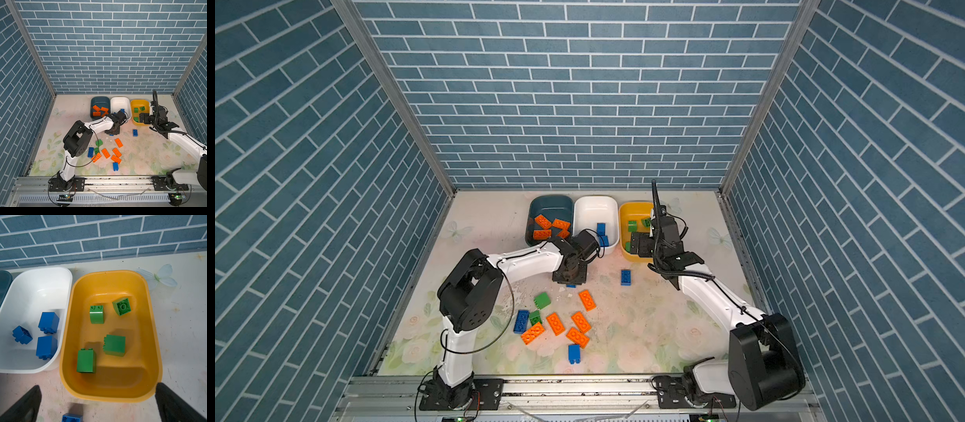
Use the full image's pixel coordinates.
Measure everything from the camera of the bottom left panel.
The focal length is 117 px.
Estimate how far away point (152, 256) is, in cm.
37.3
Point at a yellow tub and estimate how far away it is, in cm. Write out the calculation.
Location: (153, 340)
Edge pixels: (110, 402), (113, 270)
Apparent size = √((113 - 110)² + (402 - 270)²) = 132 px
Real size ≈ 24.4 cm
Depth = focal length · real size / apparent size = 117 · 24.4 / 132 = 21.6 cm
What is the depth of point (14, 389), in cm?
25.5
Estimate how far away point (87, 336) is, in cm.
28.3
